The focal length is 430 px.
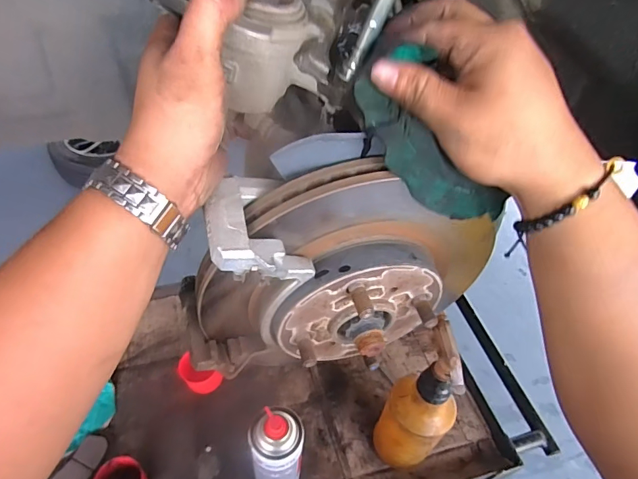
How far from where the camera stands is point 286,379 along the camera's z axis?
0.755 metres

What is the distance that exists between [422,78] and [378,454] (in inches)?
23.30

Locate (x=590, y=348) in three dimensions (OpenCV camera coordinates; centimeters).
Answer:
(16.7, 6.7, 27.1)

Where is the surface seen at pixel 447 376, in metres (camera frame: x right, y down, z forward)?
(0.143, 0.153, 0.482)

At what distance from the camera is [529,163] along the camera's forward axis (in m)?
0.242

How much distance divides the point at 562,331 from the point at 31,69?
0.532 m

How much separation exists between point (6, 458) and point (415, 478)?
606 millimetres

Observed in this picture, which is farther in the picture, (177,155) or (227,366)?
(227,366)

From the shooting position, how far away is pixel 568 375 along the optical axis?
288 millimetres

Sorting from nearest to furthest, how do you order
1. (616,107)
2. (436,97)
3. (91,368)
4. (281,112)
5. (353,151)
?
(91,368) < (436,97) < (353,151) < (281,112) < (616,107)

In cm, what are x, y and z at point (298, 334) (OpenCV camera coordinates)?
(-1.7, 7.6, 34.2)

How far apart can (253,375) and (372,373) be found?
210mm

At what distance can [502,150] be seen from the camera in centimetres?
24.3

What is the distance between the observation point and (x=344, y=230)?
30.2cm

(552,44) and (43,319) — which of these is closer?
(43,319)

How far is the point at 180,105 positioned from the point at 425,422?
488mm

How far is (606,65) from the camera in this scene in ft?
1.610

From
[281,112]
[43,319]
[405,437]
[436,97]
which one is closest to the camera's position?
[43,319]

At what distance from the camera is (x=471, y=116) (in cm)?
24.3

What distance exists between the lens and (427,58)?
26.1cm

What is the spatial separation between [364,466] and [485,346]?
1.060 feet

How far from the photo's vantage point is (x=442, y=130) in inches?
10.06

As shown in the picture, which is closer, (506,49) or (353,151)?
(506,49)
